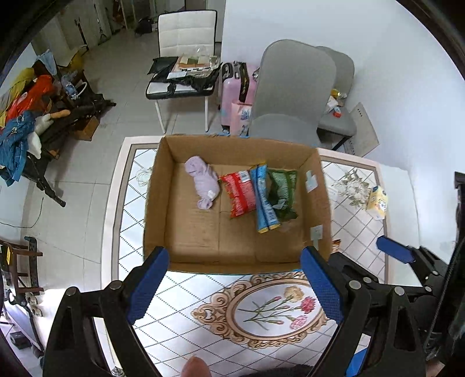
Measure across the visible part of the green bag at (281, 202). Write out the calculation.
True span ≈ 12.5 cm
Endpoints: (281, 169), (282, 221)
Span in pixels = √((282 - 281)² + (221 - 169)²) = 52 px
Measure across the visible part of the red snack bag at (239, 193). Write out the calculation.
True span ≈ 9.6 cm
Endpoints: (233, 173), (245, 213)
Span in pixels = √((245 - 233)² + (213 - 173)²) = 42 px
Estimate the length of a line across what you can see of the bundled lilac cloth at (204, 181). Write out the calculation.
True span ≈ 11.5 cm
Endpoints: (195, 155), (212, 205)
Span in pixels = √((212 - 195)² + (205 - 155)²) = 53 px
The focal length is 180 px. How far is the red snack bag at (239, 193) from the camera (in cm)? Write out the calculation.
Distance = focal length × true span / span in pixels = 180 × 9.6 / 42 = 41.1 cm
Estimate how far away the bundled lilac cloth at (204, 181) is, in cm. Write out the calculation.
Distance = focal length × true span / span in pixels = 180 × 11.5 / 53 = 39.1 cm
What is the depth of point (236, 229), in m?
0.393
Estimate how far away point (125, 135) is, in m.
1.261
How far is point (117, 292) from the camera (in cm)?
6.3
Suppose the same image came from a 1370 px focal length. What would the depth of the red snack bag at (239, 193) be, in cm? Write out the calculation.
Distance = focal length × true span / span in pixels = 1370 × 9.6 / 42 = 313.1 cm
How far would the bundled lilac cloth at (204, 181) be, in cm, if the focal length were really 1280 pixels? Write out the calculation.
Distance = focal length × true span / span in pixels = 1280 × 11.5 / 53 = 277.7 cm
